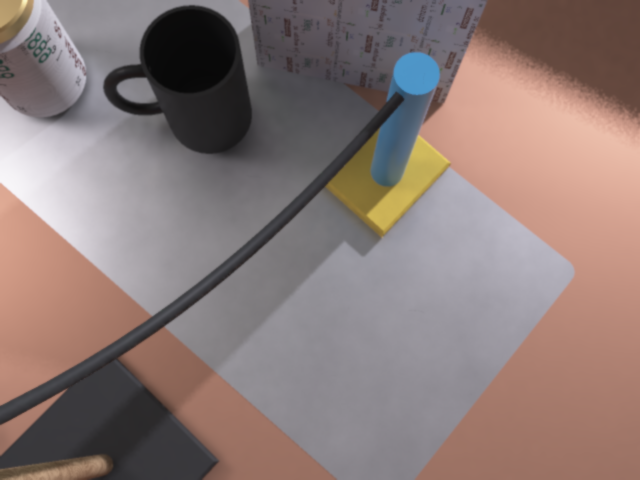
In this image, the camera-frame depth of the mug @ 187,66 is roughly 63.0 cm.
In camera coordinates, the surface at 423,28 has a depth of 54.8 cm.
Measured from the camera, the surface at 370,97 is 66.0 cm away.
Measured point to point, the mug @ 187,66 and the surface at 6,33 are 14.7 cm apart.
